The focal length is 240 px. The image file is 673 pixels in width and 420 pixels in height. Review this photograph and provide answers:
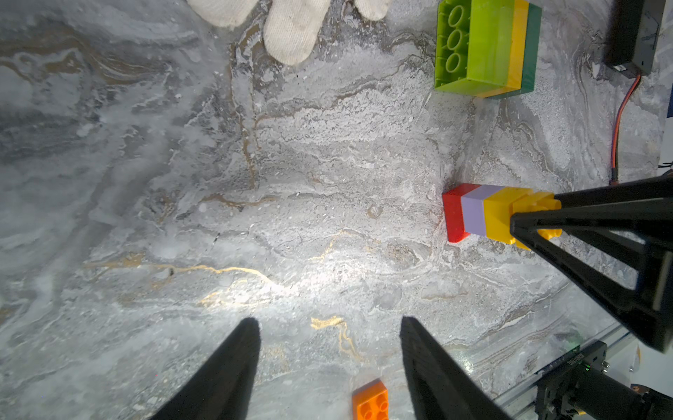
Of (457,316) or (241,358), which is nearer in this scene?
(241,358)

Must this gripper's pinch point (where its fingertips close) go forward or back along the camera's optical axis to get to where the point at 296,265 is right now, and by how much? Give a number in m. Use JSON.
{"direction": "forward", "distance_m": 0.075}

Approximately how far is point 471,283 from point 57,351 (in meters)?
0.322

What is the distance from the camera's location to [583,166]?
32.3cm

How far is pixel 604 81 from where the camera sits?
319mm

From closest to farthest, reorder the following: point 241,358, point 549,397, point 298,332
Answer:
point 241,358, point 298,332, point 549,397

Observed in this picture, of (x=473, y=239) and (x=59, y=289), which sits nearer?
(x=59, y=289)

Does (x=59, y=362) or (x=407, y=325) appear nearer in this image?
(x=407, y=325)

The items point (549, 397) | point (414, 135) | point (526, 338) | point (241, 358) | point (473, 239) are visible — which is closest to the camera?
point (241, 358)

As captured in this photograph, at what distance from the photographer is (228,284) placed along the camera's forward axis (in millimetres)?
152

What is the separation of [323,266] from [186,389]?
0.399 ft

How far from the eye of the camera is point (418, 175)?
207 millimetres

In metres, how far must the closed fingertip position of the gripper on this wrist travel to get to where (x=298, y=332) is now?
0.096

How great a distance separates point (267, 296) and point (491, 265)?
0.813 ft

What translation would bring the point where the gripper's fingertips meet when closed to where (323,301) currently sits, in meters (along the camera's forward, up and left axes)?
(0.088, -0.024, 0.006)

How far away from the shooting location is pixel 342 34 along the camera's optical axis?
0.535ft

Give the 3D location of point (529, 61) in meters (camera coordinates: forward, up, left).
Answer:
(0.203, 0.111, -0.172)

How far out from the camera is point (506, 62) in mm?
191

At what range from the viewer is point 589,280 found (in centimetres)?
14.5

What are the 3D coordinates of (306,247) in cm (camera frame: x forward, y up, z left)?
(17.2, -3.3, 1.8)

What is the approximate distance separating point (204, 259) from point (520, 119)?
326 mm

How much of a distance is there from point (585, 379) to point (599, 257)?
178 millimetres

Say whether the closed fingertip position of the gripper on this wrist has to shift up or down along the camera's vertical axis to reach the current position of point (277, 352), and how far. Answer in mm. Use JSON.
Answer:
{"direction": "down", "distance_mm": 55}

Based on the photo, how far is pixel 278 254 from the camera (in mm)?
164

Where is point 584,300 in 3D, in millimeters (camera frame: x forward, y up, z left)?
(376, -151, -405)

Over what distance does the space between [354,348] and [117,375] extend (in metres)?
0.159

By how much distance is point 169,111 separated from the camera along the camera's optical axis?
5.08 inches
